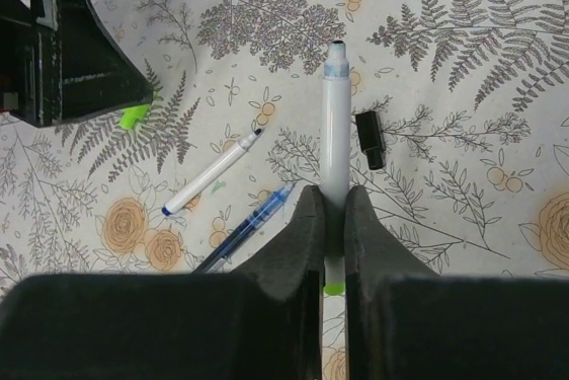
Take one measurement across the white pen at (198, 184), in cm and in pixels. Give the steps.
True size ≈ 8.9 cm
Opposite edges: (164, 214), (261, 129)
Size in pixels = √((261 − 164)² + (214 − 129)²) = 129 px
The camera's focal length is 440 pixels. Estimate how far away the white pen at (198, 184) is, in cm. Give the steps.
Depth = focal length × true size ÷ size in pixels = 440 × 8.9 ÷ 129 = 30.4 cm
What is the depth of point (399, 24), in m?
0.279
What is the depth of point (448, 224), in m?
0.239
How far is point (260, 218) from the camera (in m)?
0.270
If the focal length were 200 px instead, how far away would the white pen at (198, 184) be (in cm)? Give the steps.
Depth = focal length × true size ÷ size in pixels = 200 × 8.9 ÷ 129 = 13.8 cm
